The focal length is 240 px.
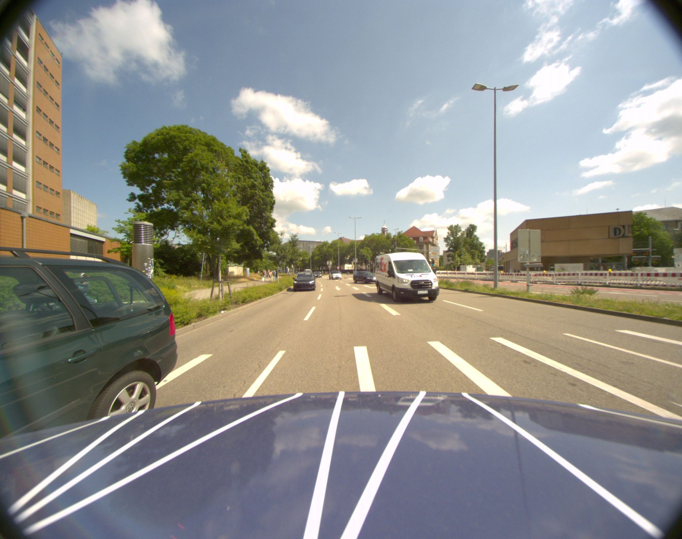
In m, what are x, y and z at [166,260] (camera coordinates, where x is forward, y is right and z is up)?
(35.06, -25.76, 1.72)

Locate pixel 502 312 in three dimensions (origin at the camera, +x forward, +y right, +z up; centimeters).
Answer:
(855, 572, -143)

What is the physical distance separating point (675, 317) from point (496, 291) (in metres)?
6.11

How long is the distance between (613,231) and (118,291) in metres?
40.7

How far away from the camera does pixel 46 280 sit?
2.02 m

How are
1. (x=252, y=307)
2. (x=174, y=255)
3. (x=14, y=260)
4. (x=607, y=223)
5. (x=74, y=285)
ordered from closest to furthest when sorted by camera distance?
(x=74, y=285)
(x=252, y=307)
(x=14, y=260)
(x=607, y=223)
(x=174, y=255)

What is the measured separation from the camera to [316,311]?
33.1 feet

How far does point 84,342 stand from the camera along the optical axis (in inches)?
76.3

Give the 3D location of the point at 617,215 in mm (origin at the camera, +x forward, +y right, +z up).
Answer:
(26301, 30232, 6199)

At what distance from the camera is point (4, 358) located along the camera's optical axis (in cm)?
178

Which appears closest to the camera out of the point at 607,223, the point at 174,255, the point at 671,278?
the point at 671,278

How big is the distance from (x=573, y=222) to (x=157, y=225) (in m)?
52.4

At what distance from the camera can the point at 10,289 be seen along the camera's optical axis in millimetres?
1610

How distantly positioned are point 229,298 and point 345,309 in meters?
5.13

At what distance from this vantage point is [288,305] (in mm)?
12233

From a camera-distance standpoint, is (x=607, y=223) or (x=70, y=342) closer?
(x=70, y=342)

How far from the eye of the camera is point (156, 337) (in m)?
2.58

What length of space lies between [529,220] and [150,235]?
38.4 metres

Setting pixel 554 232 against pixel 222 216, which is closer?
pixel 222 216

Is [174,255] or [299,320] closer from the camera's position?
[299,320]

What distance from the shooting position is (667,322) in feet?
19.3

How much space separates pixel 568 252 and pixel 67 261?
4862 cm

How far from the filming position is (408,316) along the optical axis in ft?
27.6
